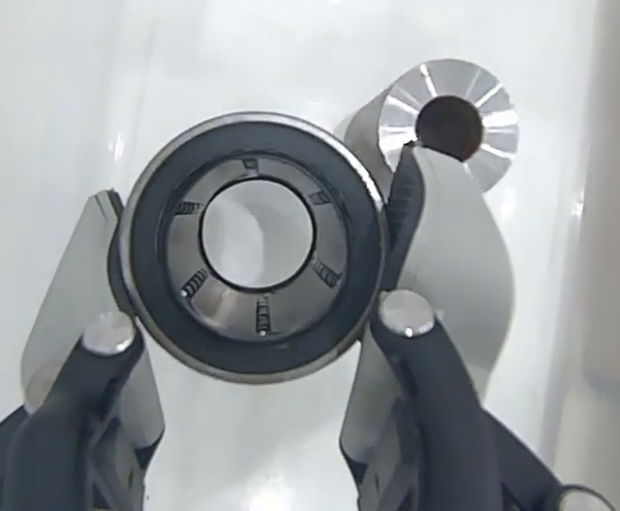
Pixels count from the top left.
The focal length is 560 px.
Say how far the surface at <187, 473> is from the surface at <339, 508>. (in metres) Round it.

That's roughly 0.05 m.

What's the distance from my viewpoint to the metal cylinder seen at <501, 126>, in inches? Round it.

About 6 in from the camera.

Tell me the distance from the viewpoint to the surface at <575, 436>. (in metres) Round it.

Close to 0.20 m.

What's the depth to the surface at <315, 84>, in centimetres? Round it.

19 cm.

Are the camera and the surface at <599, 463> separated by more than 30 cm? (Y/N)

N

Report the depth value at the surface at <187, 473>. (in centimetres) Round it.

Maybe 20 cm.

